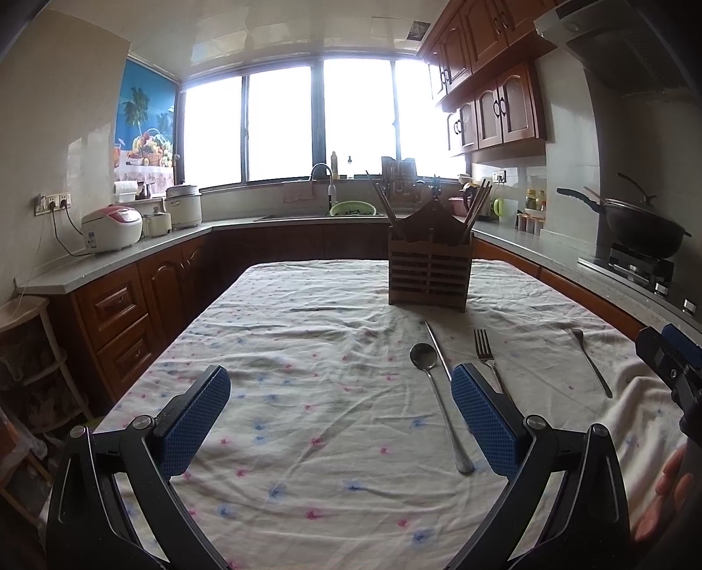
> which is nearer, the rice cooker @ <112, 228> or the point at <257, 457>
point at <257, 457>
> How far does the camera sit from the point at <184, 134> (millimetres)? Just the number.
1991
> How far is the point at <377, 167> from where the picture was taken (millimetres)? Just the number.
2128
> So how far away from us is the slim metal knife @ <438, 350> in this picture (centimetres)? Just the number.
32.9
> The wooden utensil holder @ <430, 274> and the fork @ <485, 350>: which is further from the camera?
wooden utensil holder
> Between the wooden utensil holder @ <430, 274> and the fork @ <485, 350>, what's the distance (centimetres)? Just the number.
17.2
